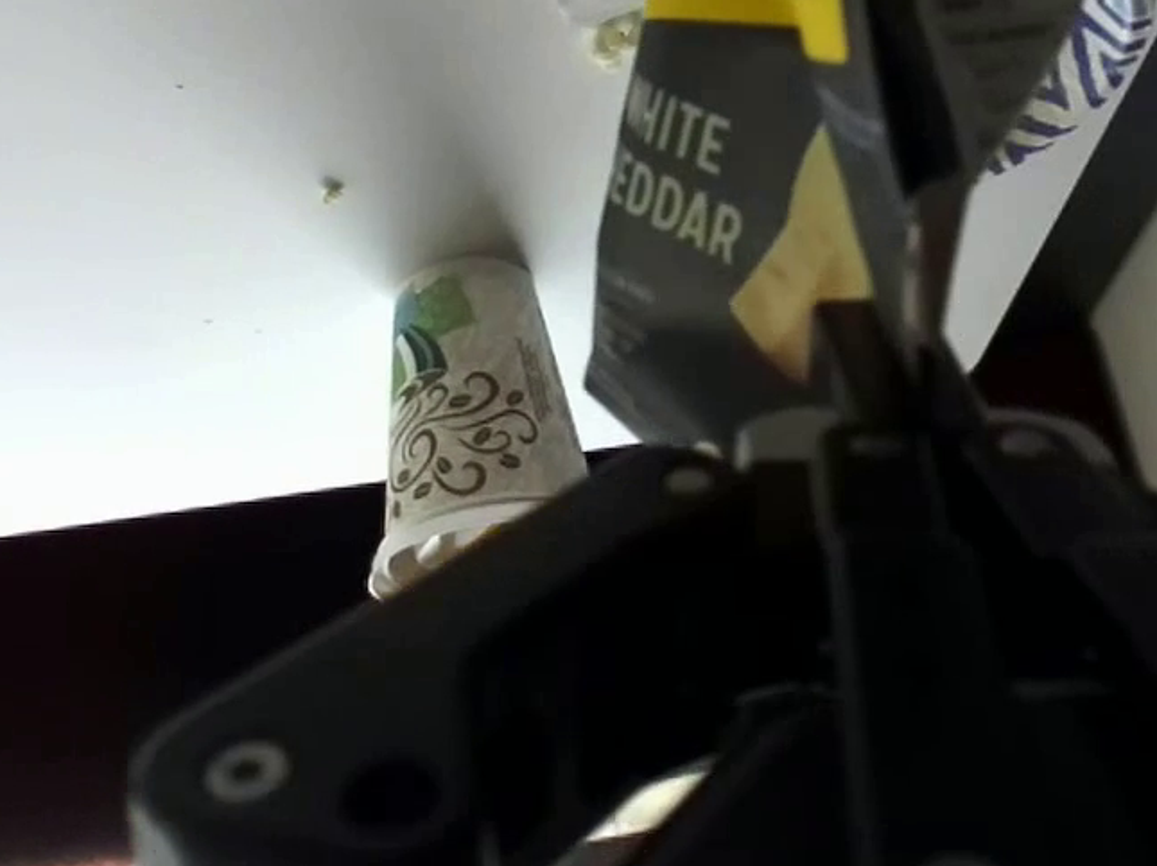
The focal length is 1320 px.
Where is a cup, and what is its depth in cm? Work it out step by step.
Position in the image: (483, 459)
Endpoints: (389, 424), (578, 442)
Apparent size = √((578 − 389)² + (442 − 424)²) = 190 px
Real size ≈ 7.3 cm
Distance = focal length × real size ÷ apparent size = 1320 × 7.3 ÷ 190 = 50.7 cm
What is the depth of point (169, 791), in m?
0.08
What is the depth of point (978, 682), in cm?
8.7
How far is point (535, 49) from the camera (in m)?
0.44
